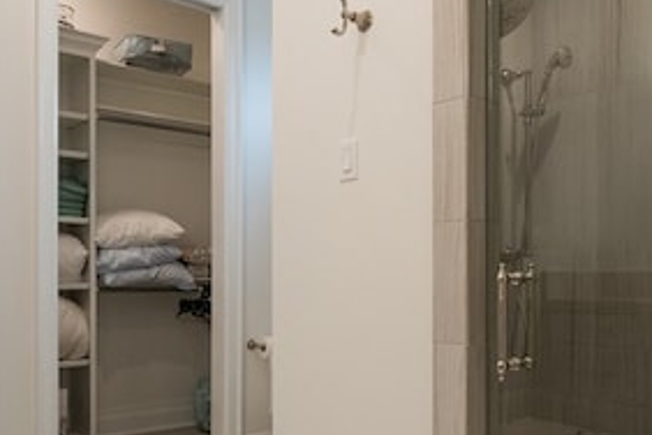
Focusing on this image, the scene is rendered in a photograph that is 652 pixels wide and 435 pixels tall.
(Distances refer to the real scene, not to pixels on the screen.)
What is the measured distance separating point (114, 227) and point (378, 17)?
85.8 inches

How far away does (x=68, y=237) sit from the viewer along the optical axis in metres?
3.27

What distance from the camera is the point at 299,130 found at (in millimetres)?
1978

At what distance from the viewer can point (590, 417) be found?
1571 mm

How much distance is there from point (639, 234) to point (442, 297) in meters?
0.43

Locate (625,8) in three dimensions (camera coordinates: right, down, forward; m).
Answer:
(0.63, -0.44, 1.59)

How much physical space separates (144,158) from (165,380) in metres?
1.40

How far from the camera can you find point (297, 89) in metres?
2.00

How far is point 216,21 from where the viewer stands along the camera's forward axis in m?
3.21

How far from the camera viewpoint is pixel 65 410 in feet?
10.4

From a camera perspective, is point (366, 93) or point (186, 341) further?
point (186, 341)

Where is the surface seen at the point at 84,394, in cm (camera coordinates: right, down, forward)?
(-129, 94, 325)

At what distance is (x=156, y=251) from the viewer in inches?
139

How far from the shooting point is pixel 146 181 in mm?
3990

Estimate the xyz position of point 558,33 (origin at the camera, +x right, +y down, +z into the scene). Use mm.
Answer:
(509, -405, 1637)

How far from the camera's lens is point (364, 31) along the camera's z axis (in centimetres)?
181

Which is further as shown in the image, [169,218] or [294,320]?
[169,218]

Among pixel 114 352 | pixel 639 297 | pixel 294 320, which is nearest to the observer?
pixel 639 297

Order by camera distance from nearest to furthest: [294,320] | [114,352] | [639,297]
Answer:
1. [639,297]
2. [294,320]
3. [114,352]

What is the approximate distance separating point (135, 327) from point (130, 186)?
0.87 meters

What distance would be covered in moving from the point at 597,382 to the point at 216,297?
190cm

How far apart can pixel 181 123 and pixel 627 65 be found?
115 inches
